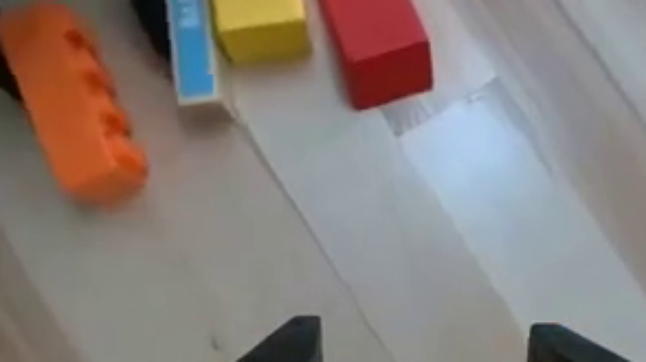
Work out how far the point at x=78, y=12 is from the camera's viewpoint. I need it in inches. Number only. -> 10.9
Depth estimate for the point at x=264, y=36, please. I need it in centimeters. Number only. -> 24.6
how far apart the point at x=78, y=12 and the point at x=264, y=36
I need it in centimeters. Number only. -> 7.9
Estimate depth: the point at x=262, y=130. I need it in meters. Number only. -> 0.263
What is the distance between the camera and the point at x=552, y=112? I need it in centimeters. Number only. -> 25.6
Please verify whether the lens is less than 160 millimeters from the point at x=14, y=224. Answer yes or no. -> No
